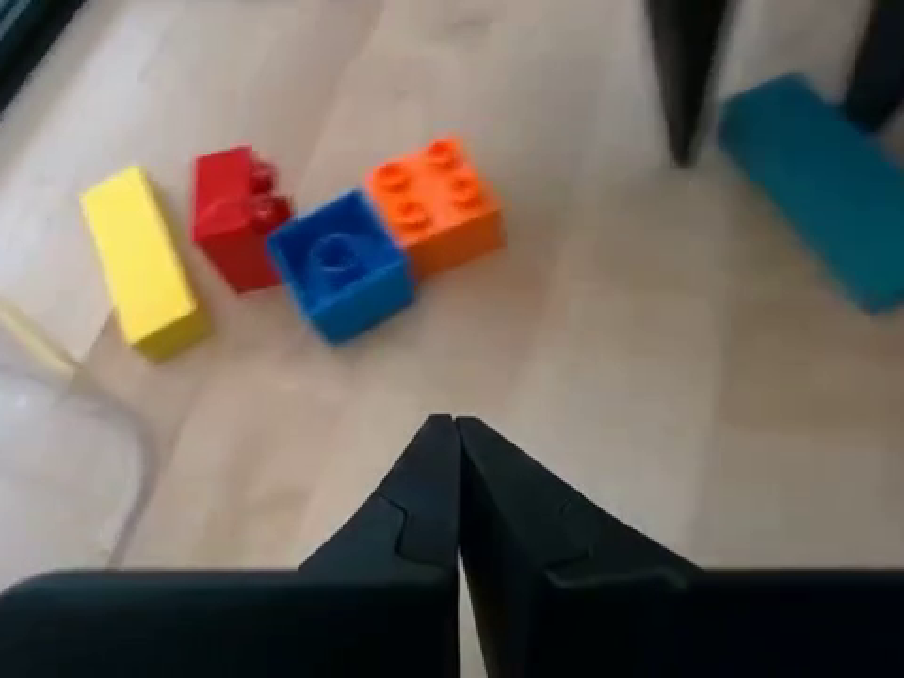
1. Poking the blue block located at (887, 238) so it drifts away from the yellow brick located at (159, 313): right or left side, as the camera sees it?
left
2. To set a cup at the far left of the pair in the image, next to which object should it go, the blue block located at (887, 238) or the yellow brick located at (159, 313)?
the yellow brick
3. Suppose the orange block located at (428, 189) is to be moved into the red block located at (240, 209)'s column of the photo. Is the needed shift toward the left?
yes
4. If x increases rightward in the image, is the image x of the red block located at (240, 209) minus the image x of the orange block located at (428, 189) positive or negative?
negative
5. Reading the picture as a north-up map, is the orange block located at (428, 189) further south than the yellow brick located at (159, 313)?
no
